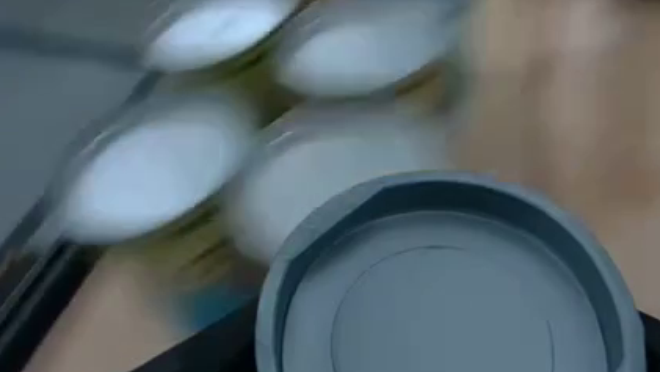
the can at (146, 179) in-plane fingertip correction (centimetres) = 10 to the left / 1 up
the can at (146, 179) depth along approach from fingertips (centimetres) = 7
